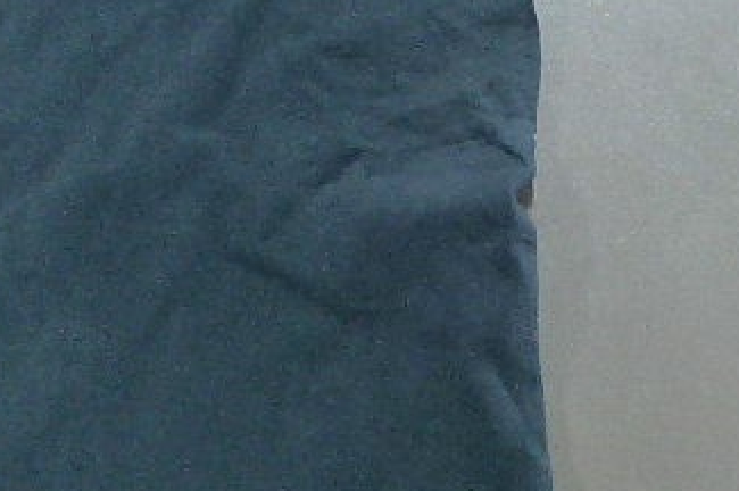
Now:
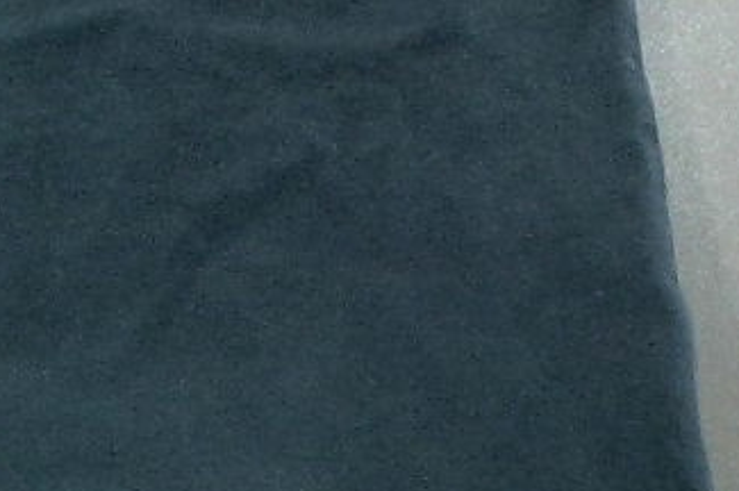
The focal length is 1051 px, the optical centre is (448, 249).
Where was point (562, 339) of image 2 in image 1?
out of view
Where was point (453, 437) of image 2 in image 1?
out of view
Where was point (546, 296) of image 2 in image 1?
out of view
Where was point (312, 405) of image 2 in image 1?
out of view
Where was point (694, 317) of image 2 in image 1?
out of view
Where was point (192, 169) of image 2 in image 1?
out of view
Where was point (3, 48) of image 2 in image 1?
out of view
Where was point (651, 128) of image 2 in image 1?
out of view
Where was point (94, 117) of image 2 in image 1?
out of view
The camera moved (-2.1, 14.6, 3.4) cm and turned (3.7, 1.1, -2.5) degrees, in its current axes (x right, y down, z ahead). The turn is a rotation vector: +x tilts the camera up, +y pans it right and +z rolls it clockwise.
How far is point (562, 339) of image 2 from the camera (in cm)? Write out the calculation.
Same point in image 1: out of view, so can't triangulate
Depth by eye ≈ 19.7 cm
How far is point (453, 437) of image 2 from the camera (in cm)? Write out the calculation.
Same point in image 1: out of view, so can't triangulate
Depth by eye ≈ 19.1 cm
